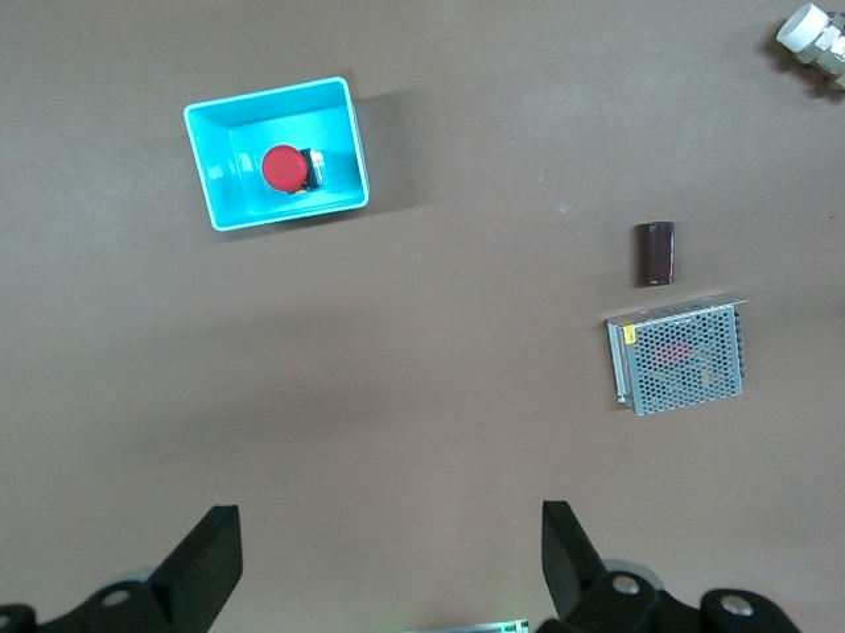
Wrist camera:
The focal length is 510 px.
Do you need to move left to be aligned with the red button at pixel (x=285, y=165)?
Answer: Yes
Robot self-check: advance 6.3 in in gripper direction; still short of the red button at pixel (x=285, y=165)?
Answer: Yes
